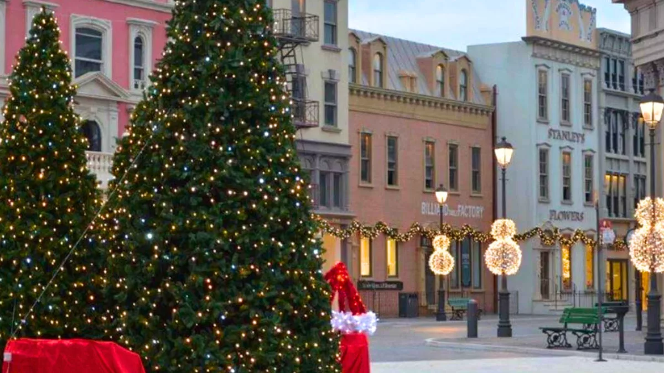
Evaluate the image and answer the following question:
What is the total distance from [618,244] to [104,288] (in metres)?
54.2

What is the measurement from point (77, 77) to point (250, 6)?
29.3 m

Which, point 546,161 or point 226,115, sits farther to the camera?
point 546,161

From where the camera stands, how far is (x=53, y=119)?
656 inches

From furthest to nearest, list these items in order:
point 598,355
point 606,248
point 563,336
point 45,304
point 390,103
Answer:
point 606,248 > point 390,103 > point 563,336 > point 598,355 > point 45,304

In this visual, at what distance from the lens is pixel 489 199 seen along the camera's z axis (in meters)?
61.1

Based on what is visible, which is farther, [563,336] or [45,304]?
[563,336]

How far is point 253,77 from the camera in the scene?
43.5ft

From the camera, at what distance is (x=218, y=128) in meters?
13.1

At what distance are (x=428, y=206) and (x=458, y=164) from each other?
2659 mm

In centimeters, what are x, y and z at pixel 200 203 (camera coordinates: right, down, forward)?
(-115, 15, 1303)

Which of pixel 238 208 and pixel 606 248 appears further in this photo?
pixel 606 248

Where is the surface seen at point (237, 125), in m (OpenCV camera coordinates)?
(-0.83, -0.54, 13.12)

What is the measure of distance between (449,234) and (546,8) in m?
11.3

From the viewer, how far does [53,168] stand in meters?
16.4

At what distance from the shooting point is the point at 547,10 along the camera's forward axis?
204 ft

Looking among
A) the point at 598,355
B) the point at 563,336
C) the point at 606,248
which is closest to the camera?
the point at 598,355

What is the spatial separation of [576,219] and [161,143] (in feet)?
171

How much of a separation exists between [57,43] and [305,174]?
195 inches

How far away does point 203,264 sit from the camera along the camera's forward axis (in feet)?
42.2

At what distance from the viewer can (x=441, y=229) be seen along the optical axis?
50812 mm

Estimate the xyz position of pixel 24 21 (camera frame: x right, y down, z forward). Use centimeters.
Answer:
(-847, -455, 4125)

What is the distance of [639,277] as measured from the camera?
6062cm
